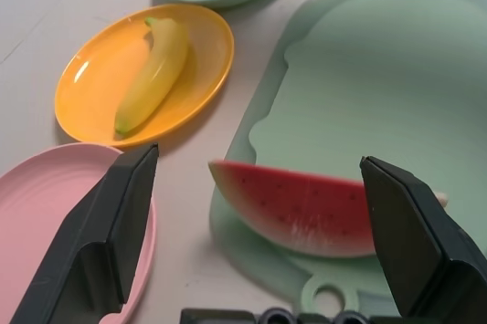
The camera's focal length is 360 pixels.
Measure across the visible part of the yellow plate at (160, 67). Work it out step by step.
Physical size ≈ 19.6 cm
Edge pixels: (58, 119), (231, 32)
Size in the image = √((231 − 58)² + (119 − 32)²) = 194 px
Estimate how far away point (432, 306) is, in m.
0.085
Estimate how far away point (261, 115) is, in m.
0.321
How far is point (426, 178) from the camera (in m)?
0.246
